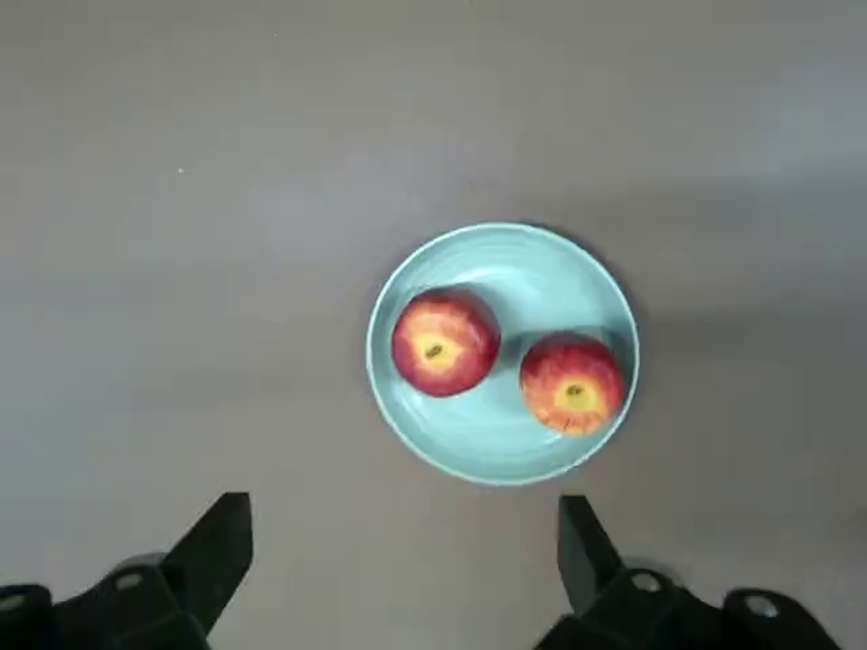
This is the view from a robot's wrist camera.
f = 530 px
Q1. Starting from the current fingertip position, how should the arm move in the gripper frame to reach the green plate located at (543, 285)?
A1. Right 83 millimetres, up 56 millimetres, forward 241 millimetres.

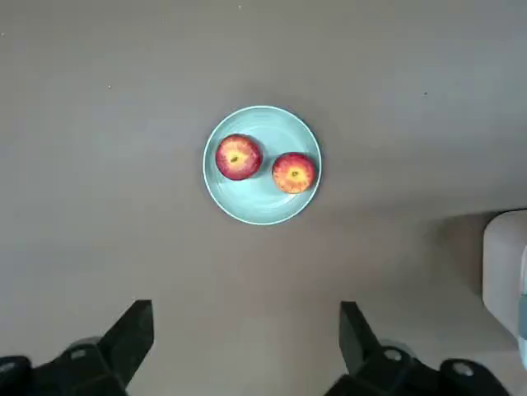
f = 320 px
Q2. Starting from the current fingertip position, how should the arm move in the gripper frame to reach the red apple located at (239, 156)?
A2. Left 37 millimetres, up 78 millimetres, forward 347 millimetres.

